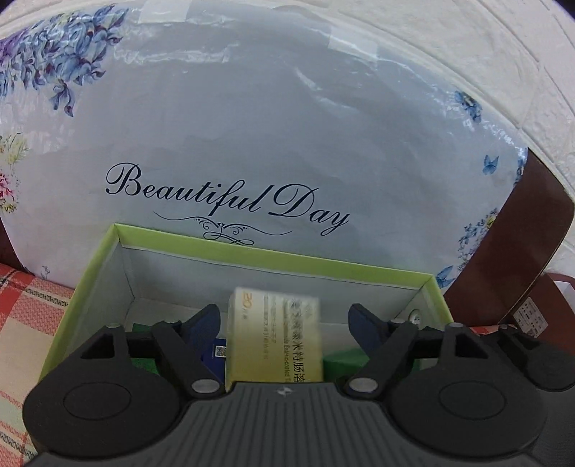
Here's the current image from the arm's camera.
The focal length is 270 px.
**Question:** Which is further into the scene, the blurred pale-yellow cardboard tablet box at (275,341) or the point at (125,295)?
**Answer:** the point at (125,295)

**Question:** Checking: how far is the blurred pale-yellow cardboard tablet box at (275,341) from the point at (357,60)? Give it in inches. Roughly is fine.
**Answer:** 6 in

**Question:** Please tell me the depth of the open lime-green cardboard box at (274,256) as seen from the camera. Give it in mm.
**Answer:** 197 mm

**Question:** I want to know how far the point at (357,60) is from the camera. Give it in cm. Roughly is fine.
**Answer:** 12 cm

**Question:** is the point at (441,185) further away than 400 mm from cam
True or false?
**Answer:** false

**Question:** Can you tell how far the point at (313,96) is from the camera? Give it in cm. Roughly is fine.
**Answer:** 13 cm

